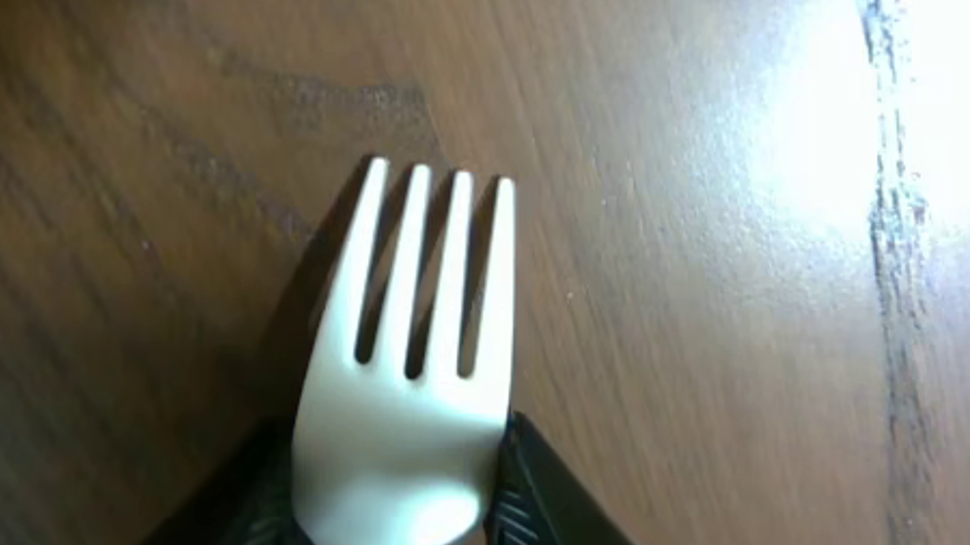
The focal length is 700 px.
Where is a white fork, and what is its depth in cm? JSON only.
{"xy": [397, 434], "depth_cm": 8.8}
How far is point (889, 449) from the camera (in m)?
0.096
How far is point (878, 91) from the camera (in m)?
0.083
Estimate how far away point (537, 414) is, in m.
0.096
